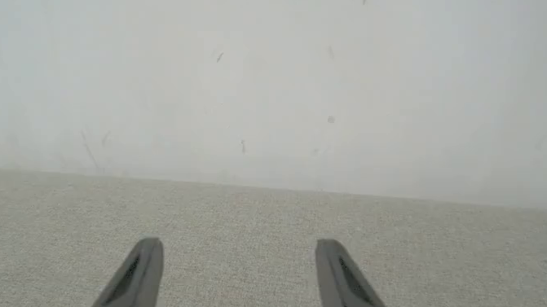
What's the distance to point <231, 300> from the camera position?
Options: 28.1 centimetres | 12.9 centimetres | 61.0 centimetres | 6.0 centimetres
28.1 centimetres

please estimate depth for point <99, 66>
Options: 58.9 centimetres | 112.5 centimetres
58.9 centimetres

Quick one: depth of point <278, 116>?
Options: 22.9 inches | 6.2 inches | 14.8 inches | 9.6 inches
22.9 inches

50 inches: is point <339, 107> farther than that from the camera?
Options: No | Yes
No

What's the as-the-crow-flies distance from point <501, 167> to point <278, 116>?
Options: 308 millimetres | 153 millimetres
308 millimetres

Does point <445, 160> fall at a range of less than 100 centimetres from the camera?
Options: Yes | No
Yes

